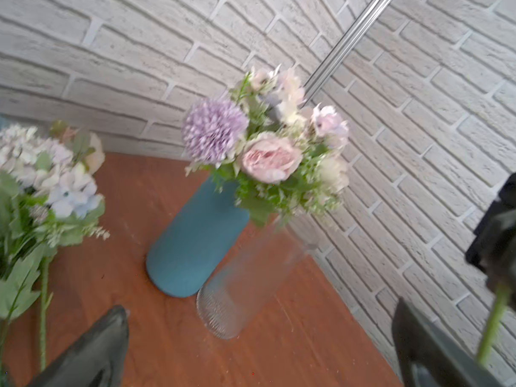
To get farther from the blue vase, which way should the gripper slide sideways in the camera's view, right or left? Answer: right
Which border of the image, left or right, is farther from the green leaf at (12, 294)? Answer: right
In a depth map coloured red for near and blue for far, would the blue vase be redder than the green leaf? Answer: no
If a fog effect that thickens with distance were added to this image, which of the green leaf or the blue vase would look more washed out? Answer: the blue vase
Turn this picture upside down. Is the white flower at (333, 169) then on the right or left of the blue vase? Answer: left
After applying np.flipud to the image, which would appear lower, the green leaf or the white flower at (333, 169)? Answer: the white flower
